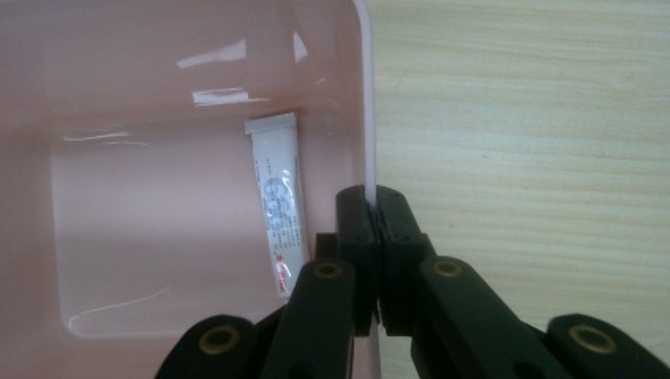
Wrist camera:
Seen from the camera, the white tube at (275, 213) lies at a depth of 21.1 centimetres.
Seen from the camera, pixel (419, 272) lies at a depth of 7.2 centimetres.
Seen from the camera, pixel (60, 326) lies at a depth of 22.5 centimetres.
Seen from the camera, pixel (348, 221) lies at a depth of 8.8 centimetres.
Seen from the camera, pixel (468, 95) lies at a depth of 21.5 centimetres.
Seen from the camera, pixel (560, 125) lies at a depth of 20.7 centimetres.
